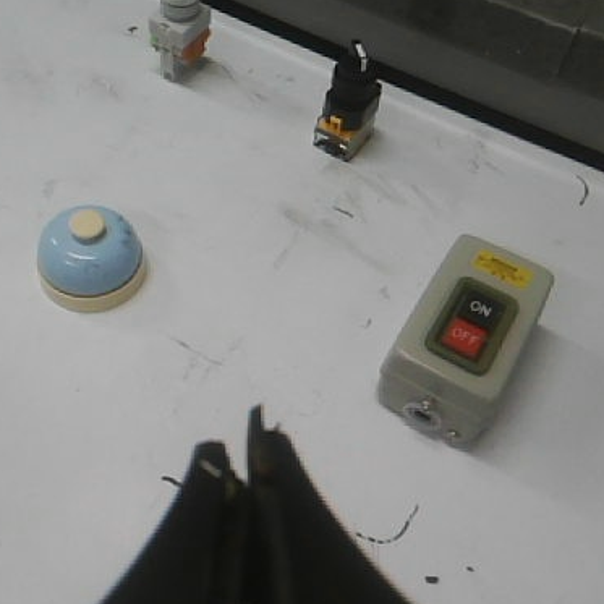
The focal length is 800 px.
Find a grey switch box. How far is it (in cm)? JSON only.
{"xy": [452, 358], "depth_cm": 38.6}
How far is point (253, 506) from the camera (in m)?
0.093
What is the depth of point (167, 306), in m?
0.462
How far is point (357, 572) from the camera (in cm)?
7.8
